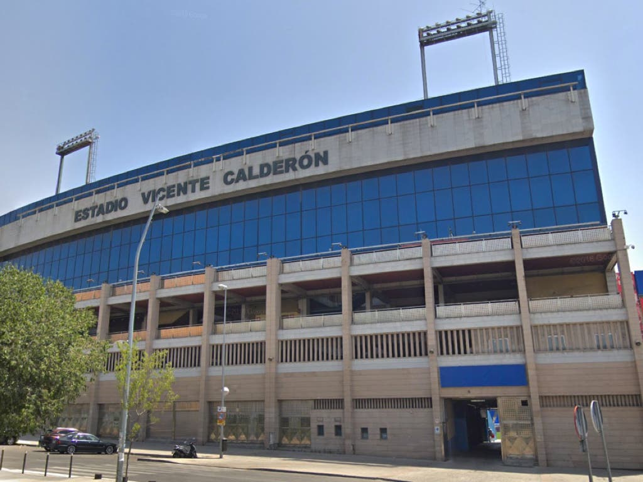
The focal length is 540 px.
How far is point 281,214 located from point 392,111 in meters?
12.6

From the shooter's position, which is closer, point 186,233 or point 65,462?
point 65,462

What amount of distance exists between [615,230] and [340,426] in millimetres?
20955

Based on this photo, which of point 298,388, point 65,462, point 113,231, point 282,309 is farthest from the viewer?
point 113,231

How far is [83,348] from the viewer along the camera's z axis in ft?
80.5

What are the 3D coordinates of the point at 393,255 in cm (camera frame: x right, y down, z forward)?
(492, 101, 3712)

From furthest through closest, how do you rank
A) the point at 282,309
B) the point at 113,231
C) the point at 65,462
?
the point at 113,231 > the point at 282,309 > the point at 65,462

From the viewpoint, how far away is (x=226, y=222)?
160 ft

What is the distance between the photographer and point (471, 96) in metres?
42.5

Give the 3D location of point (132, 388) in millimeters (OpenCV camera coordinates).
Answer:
(-8313, 6487, 23906)

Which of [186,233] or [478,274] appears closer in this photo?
[478,274]

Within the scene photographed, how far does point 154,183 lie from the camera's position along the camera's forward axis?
172 feet

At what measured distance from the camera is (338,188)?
148ft

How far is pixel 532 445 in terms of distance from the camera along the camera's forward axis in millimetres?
30734

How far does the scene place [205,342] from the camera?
41.0 m

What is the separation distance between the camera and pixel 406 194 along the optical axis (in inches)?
1688

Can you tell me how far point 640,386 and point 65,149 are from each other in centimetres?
6839

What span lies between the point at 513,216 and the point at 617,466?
57.2 ft

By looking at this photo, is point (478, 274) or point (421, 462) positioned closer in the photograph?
point (421, 462)

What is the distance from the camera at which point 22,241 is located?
6156cm

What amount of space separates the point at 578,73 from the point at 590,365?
22.2 metres

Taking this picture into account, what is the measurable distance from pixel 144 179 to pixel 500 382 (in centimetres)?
3805

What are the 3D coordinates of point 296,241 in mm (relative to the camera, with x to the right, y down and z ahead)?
(-2118, 78, 45188)
